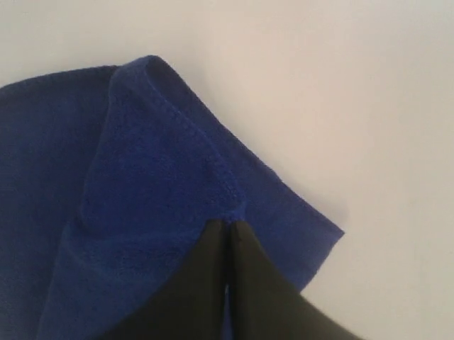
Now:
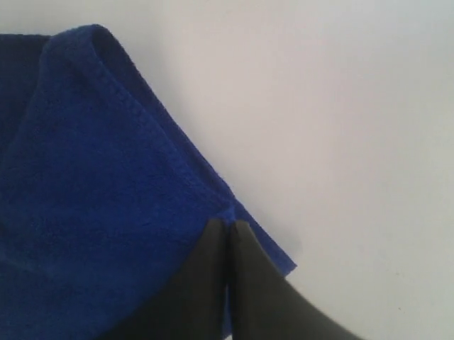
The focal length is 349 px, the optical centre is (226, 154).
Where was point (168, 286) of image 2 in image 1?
on the gripper
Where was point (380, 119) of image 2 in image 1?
[442, 107]
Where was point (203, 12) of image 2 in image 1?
[273, 25]
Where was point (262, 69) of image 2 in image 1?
[328, 70]
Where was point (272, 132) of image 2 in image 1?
[342, 126]
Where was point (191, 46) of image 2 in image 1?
[264, 56]
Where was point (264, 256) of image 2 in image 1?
on the gripper
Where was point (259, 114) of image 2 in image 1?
[329, 111]
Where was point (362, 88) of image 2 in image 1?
[422, 80]
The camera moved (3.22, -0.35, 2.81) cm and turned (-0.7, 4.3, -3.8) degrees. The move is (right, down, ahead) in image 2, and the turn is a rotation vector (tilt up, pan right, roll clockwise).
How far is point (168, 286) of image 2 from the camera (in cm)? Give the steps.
In image 1: it moves with the camera, so can't triangulate
Depth ≈ 7.7 cm
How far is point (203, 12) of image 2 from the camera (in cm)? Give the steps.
In image 1: (273, 25)
Lens distortion: small
Without the rotation = (273, 25) rotated by (0.7, -4.3, 3.8) degrees = (255, 24)
Parallax in x = 255 − 203 = 52 px
Pixels from centre = 255 − 226 = 29 px
Depth = (focal length × move right − pixels from centre × move ahead) ÷ parallax = (349 × 3.22 − 29 × 2.81) ÷ 52 = (1123.78 − 81.49) ÷ 52 = 1042.29 ÷ 52 = 20.0 cm
